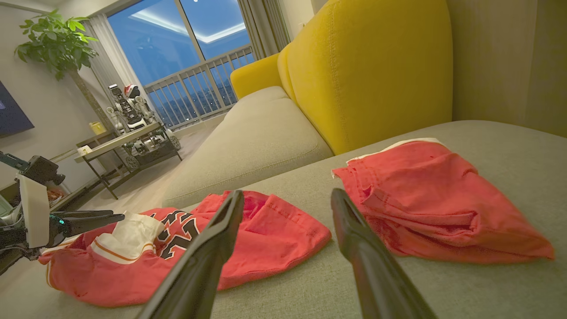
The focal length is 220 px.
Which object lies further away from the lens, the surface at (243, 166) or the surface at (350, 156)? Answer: the surface at (243, 166)
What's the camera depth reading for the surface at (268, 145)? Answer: 0.703 m
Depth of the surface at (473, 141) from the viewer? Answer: 0.338 m
